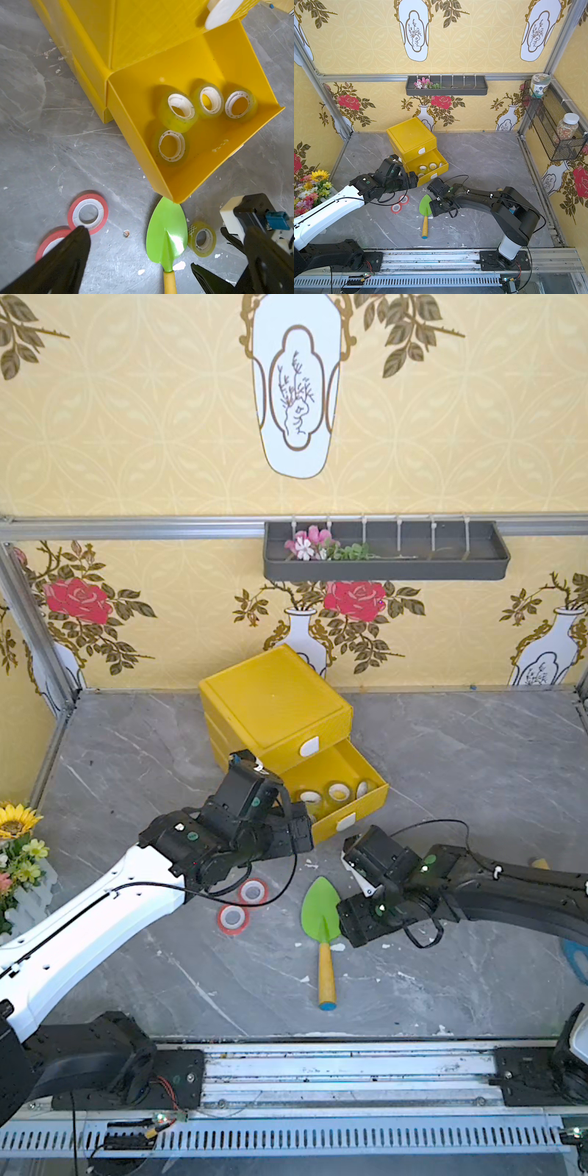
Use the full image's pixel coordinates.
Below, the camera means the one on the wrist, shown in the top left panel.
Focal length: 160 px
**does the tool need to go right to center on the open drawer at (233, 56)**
yes

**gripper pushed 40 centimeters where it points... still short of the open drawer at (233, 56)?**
no

